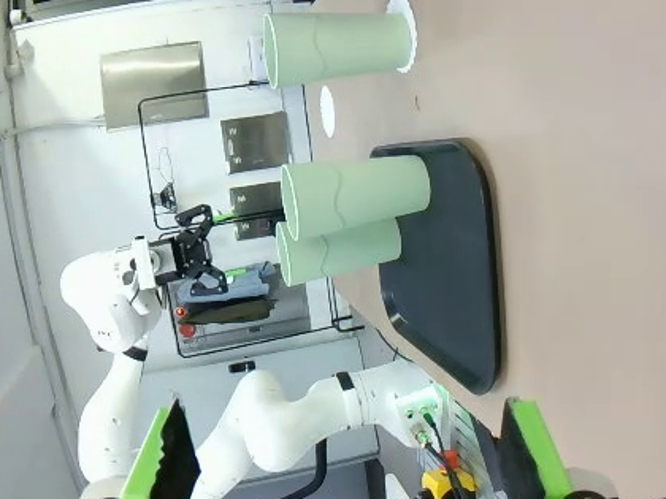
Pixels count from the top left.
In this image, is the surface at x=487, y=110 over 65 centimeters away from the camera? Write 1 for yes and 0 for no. 0
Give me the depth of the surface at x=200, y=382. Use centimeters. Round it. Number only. 443
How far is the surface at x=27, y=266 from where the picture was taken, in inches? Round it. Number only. 151
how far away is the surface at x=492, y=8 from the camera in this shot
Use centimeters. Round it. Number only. 45
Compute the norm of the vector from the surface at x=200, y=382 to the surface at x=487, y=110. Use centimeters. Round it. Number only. 428
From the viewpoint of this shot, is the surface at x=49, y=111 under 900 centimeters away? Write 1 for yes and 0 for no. 1
